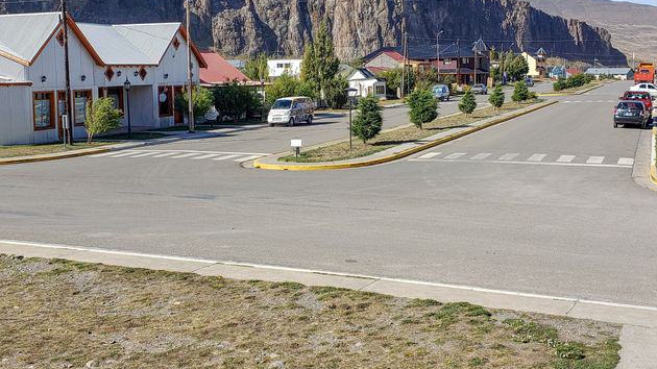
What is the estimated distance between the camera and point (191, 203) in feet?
58.3

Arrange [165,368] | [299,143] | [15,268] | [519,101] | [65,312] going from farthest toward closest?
1. [519,101]
2. [299,143]
3. [15,268]
4. [65,312]
5. [165,368]

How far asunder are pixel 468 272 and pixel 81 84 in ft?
106

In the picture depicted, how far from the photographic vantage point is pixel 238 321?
8.51 m

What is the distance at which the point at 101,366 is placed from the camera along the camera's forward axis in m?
7.24

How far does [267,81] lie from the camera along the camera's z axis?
78.2 meters

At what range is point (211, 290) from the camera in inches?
389

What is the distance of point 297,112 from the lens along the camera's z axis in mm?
46491

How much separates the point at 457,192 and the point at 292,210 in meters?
4.63

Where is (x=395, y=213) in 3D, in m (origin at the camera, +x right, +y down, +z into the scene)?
(1.39, 0.59, 16.08)

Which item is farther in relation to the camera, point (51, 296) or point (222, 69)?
point (222, 69)

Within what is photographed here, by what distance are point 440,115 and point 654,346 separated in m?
45.4

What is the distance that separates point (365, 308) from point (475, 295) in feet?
4.91

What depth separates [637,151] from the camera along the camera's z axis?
95.8 ft

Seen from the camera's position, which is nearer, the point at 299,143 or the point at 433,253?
the point at 433,253

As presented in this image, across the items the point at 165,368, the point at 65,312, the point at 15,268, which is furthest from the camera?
the point at 15,268

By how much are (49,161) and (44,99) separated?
856 cm

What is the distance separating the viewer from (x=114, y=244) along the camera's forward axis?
526 inches

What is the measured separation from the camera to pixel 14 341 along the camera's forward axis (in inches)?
316

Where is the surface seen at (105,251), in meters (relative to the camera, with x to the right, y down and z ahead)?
(-3.57, 1.07, 12.63)

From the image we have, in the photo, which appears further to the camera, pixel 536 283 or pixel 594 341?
pixel 536 283

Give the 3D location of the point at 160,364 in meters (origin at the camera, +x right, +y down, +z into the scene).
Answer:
(-1.54, 1.64, 7.24)

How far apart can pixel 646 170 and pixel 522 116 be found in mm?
27714
